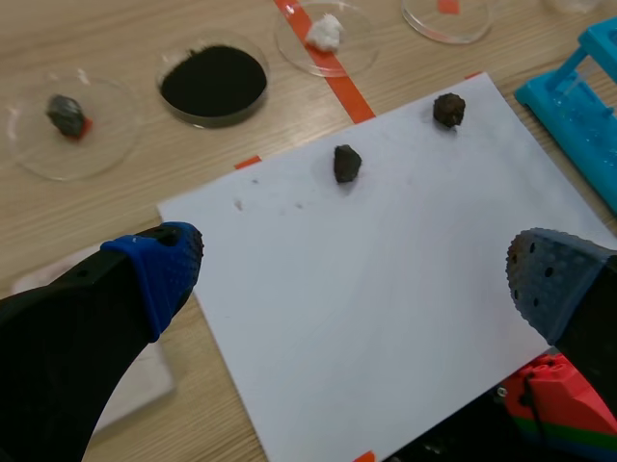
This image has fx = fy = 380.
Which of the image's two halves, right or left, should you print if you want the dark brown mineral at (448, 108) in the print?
Right.
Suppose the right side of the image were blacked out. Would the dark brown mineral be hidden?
Yes.
